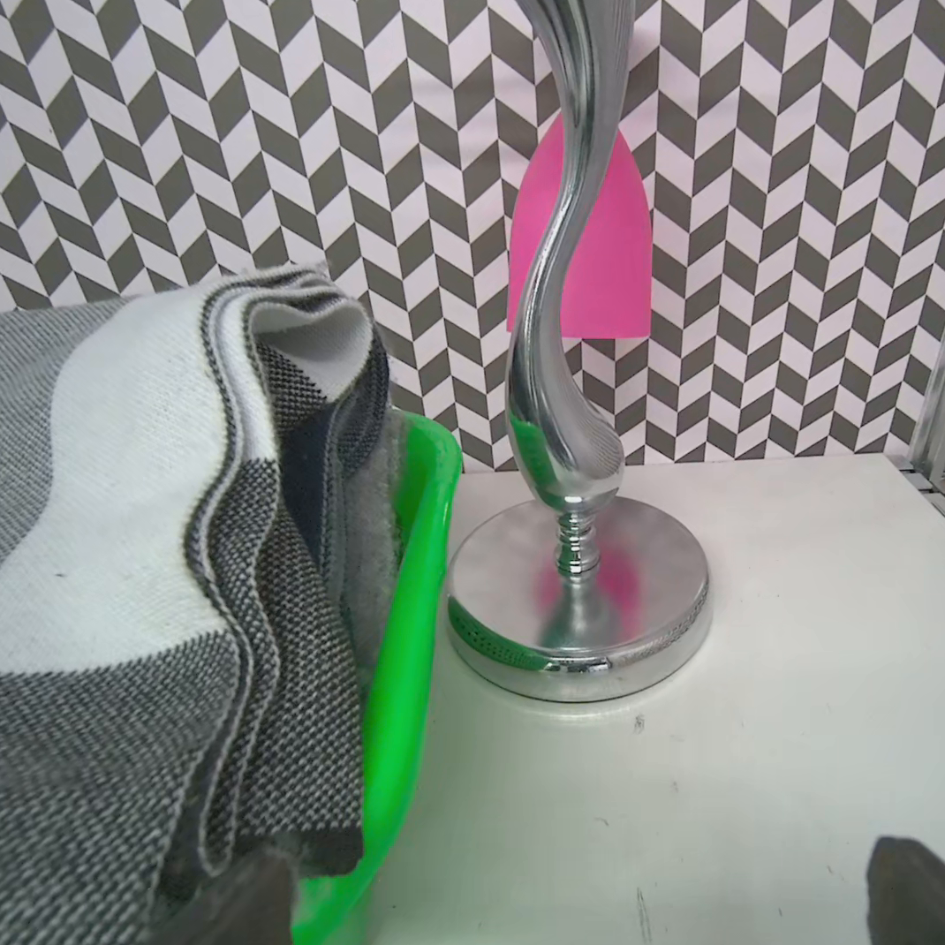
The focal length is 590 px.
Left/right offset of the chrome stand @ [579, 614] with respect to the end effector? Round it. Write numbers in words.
Right by three centimetres
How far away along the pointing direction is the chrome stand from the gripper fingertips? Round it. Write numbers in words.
Nineteen centimetres
